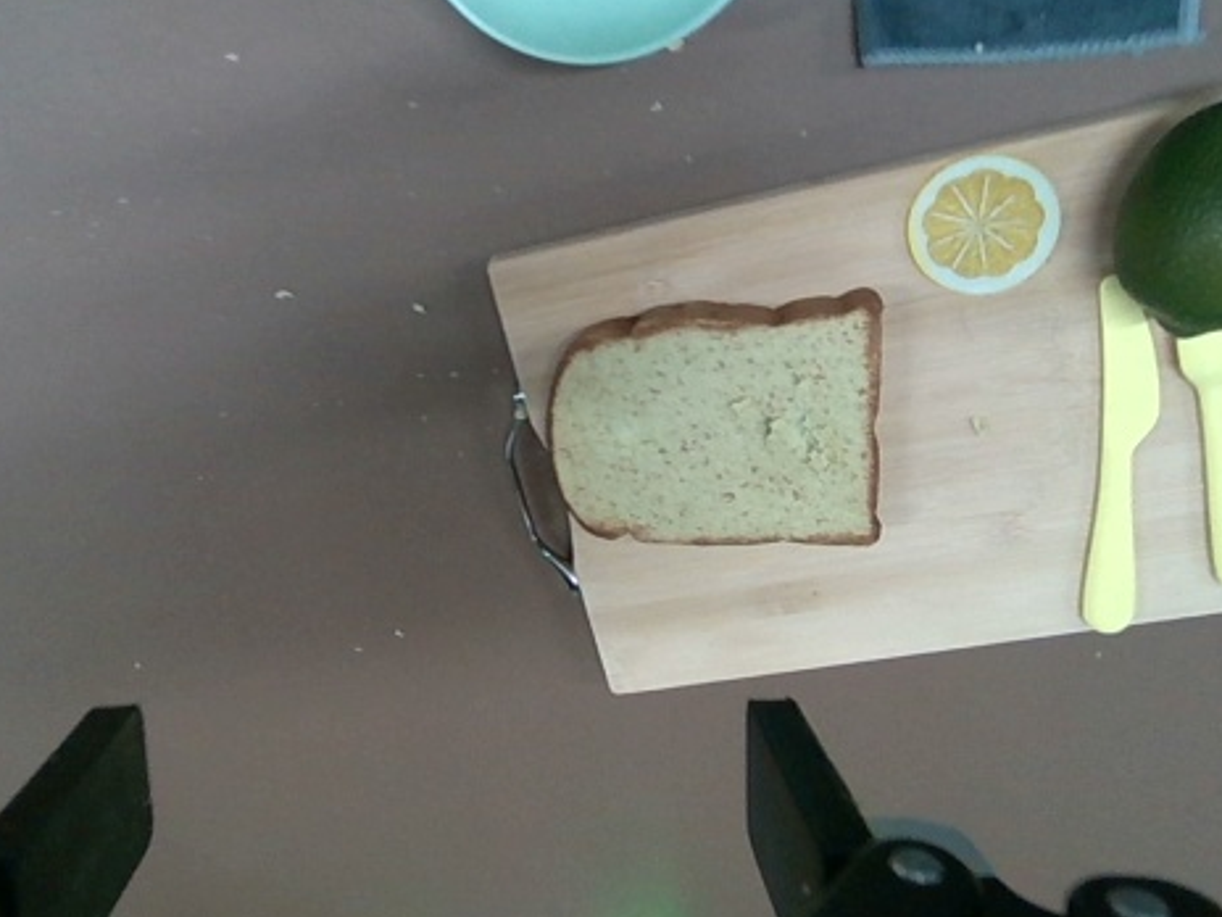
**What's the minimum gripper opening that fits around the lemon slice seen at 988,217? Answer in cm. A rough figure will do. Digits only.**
6

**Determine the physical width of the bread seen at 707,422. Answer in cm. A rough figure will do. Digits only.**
14

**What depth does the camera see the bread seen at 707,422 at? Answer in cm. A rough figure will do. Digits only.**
44

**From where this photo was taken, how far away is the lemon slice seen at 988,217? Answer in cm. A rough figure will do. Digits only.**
41

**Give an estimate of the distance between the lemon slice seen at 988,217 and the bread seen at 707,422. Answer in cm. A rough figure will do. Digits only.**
14

